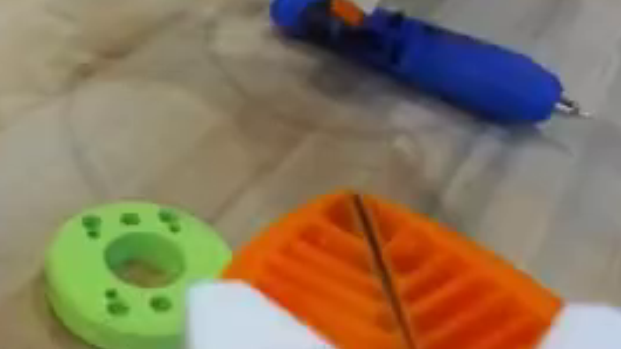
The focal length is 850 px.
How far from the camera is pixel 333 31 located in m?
0.625

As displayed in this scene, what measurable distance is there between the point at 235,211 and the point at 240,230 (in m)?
0.015

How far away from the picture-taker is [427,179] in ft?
1.749

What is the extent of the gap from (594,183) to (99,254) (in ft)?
1.090

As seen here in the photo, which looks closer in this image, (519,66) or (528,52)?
(519,66)

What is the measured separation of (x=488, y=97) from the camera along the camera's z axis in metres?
0.588

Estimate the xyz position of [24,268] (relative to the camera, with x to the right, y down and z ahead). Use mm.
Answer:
(-134, 44, 387)

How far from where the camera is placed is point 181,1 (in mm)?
661

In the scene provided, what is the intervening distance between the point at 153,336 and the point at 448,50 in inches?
12.79

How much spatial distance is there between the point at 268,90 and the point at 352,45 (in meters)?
0.081

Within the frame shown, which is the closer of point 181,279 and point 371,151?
point 181,279

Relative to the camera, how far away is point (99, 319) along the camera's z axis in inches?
13.77

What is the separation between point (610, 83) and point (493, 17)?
0.372ft

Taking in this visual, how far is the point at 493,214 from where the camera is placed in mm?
519

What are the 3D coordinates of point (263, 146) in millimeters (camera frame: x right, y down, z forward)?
(-29, -17, 520)

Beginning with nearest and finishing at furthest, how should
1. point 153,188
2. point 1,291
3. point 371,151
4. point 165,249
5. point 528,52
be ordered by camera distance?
point 1,291, point 165,249, point 153,188, point 371,151, point 528,52

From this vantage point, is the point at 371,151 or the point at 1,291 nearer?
the point at 1,291

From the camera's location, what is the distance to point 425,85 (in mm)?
607

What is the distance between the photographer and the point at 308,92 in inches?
23.10

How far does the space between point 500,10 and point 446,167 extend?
0.919ft

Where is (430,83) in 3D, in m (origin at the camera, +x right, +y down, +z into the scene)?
(0.078, -0.062, 0.602)

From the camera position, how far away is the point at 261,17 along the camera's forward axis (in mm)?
668

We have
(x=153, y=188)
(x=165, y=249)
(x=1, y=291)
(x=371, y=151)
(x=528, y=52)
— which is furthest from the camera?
(x=528, y=52)
